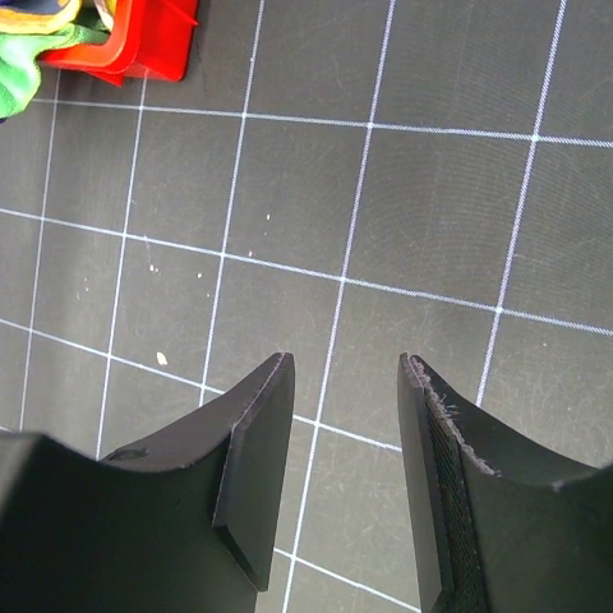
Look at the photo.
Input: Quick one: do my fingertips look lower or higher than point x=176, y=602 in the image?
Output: higher
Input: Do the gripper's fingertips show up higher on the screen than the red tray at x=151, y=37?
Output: no
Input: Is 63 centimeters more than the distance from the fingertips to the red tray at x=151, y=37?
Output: yes
